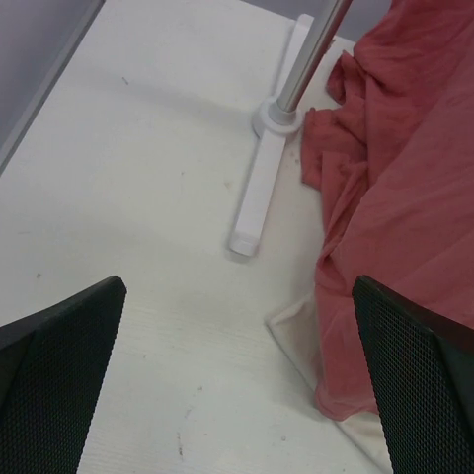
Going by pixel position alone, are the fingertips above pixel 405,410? yes
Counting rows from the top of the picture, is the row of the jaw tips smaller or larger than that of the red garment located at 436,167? larger
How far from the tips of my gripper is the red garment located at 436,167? approximately 225 millimeters
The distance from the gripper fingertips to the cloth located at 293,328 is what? approximately 267 millimeters
